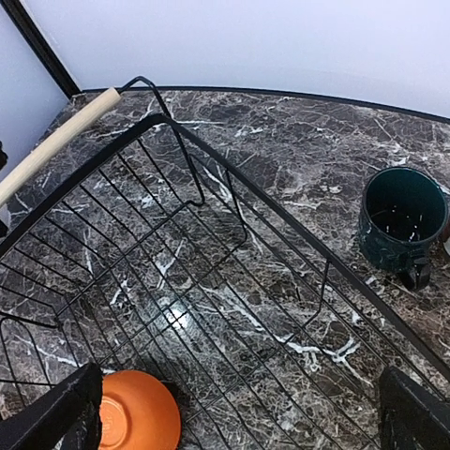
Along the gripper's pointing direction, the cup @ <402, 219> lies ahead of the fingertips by 243 millimetres.
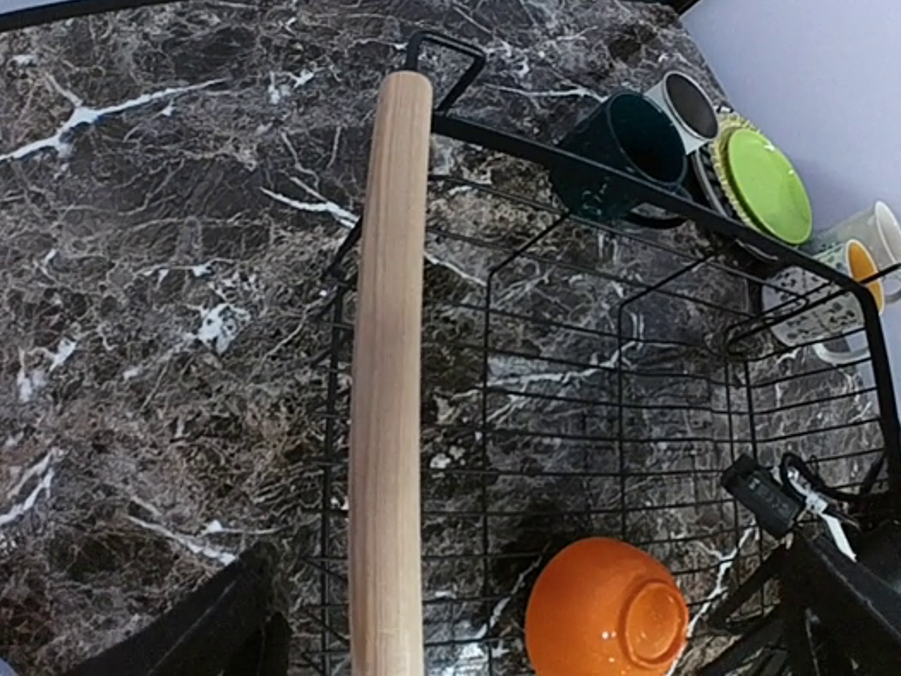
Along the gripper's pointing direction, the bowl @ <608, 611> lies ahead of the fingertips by 127 millimetres.
